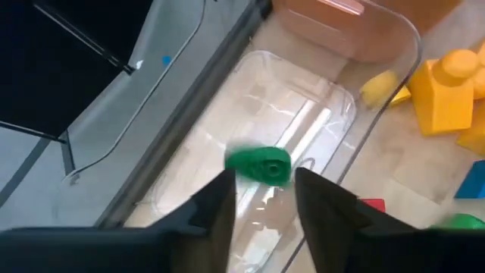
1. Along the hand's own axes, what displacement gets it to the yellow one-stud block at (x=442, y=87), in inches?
Right by 6.3 in, then up by 1.0 in, then forward by 4.6 in.
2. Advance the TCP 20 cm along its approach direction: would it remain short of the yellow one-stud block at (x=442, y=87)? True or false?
False.
